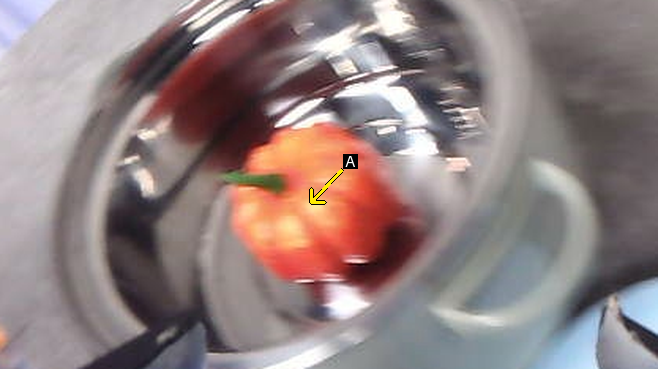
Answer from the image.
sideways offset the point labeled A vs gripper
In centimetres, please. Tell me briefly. I'd say 4.2 cm to the left.
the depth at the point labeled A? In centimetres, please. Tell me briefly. Somewhere near 33.5 cm.
